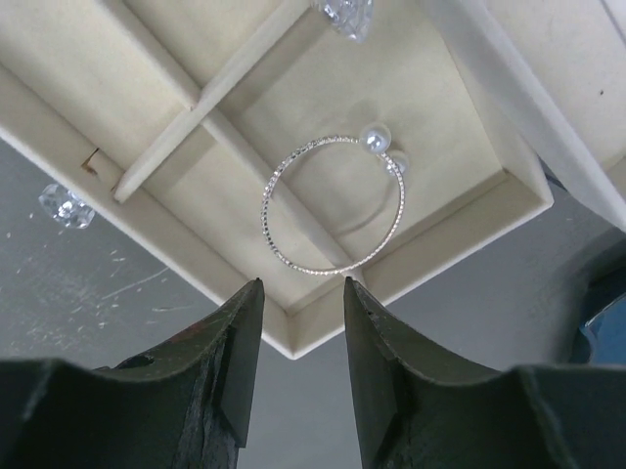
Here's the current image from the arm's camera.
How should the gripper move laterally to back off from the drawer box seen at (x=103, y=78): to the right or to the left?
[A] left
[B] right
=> B
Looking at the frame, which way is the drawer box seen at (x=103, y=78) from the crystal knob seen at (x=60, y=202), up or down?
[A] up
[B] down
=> A
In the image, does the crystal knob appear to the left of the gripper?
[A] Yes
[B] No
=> A
